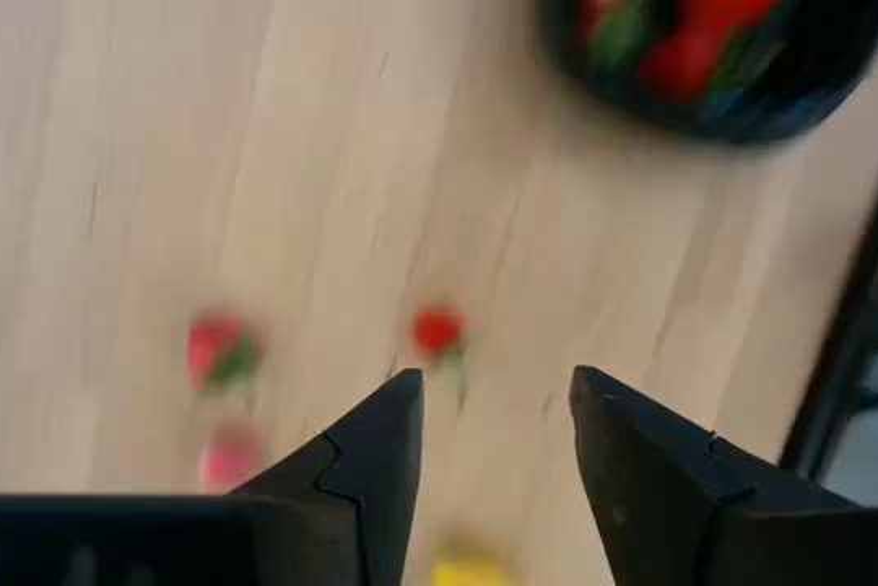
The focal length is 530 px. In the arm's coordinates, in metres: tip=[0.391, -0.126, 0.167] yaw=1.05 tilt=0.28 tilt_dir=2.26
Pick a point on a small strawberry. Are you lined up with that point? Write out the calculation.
Small strawberry: at (434, 331)
Where the gripper would land: (424, 304)
Offset right in the picture ~ 0.006 m
Offset up in the picture ~ -0.015 m
Picture right, in the arm's axes = (cos(yaw), sin(yaw)) = (cos(1.05), sin(1.05)) = (0.498, 0.867)
Picture up, in the arm's axes = (-sin(yaw), cos(yaw)) = (-0.867, 0.498)
Move = offset right * picture right + offset up * picture up = 0.006 * (0.498, 0.867) + (-0.015) * (-0.867, 0.498) = (0.016, -0.002) m
Goal = tip + move = (0.391, -0.126) + (0.016, -0.002) = (0.407, -0.128) m
Length of the move = sqrt(0.016**2 + (-0.002)**2) = 0.016 m
Lined up (within 0.02 m)? 0.016 < 0.02, so yes
